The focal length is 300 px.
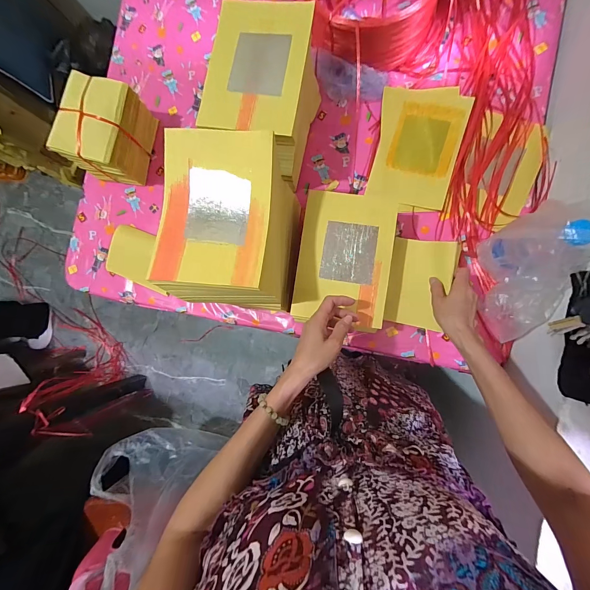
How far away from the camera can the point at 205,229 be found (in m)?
0.44

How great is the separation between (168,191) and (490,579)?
519 millimetres

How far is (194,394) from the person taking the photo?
1436 millimetres

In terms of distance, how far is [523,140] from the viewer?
0.58 meters

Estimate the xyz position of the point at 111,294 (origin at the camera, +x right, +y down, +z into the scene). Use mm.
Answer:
(-424, -2, 710)

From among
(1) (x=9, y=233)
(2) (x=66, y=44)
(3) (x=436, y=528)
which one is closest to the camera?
(3) (x=436, y=528)

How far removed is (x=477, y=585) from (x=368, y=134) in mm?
695

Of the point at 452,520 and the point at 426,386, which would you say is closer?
the point at 452,520

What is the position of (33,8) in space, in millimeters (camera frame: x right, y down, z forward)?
(-872, -960, 1017)

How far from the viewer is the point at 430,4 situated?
546 millimetres

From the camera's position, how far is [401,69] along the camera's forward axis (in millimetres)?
632

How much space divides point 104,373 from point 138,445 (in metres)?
0.55

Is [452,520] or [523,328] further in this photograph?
[523,328]

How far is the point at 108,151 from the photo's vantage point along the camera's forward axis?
58.9 centimetres

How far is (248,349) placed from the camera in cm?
141.6

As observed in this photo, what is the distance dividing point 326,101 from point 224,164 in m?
0.36

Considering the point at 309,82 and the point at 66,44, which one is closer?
the point at 309,82

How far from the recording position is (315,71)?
0.62 metres

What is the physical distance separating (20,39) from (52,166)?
19.16 inches

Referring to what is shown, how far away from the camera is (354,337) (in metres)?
0.62

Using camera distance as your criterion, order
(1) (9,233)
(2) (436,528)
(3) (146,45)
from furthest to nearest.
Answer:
(1) (9,233)
(3) (146,45)
(2) (436,528)

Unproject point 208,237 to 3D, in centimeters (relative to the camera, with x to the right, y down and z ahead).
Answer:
(-12.5, -8.3, 43.7)

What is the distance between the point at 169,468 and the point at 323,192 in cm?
98.1
